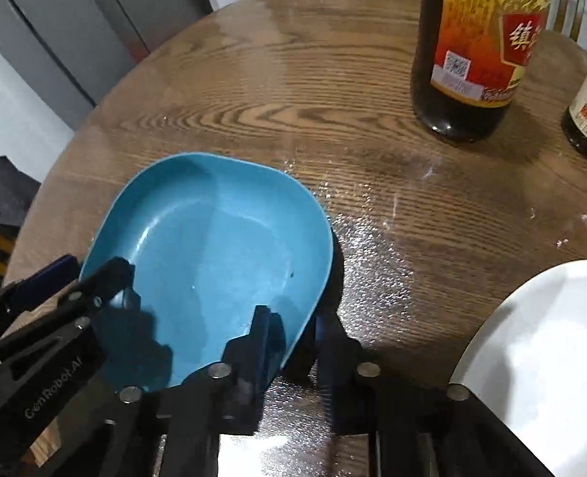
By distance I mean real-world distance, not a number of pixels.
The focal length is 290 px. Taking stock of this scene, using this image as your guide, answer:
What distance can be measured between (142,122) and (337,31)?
0.624 feet

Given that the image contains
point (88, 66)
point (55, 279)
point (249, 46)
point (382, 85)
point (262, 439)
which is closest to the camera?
point (262, 439)

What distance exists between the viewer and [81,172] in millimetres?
209

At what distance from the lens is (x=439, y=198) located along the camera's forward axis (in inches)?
5.65

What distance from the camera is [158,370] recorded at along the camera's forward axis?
0.430 ft

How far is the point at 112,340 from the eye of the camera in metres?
0.13

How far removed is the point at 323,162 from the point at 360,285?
73 mm

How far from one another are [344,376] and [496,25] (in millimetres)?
142

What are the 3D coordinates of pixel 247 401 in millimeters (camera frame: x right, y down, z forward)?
(-12, 42, 68)

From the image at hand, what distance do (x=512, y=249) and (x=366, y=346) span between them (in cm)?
9.5

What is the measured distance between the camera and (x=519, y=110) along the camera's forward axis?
156mm

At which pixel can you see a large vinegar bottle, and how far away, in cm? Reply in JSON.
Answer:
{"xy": [479, 22], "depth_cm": 7.7}

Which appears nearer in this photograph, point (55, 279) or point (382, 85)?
point (55, 279)

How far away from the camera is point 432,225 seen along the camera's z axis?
139 millimetres

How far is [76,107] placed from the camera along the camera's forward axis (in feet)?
3.33

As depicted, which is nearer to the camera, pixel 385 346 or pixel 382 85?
pixel 385 346

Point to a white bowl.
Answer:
[575, 370]

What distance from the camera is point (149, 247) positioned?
0.16 meters

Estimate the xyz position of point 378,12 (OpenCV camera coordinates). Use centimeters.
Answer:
(8.7, -22.9, 22.4)
